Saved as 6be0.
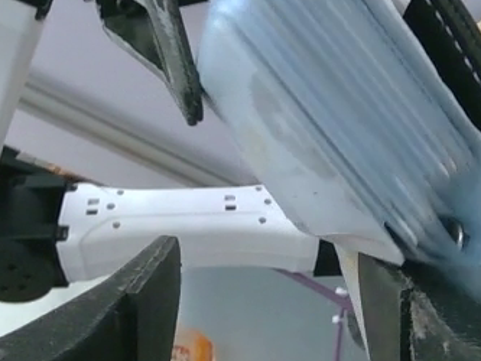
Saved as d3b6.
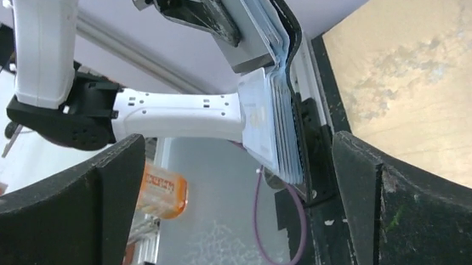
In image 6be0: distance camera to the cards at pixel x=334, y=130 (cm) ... 10.1
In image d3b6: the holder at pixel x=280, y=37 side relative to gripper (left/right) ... right
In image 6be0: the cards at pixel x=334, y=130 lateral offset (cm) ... 1.2 right
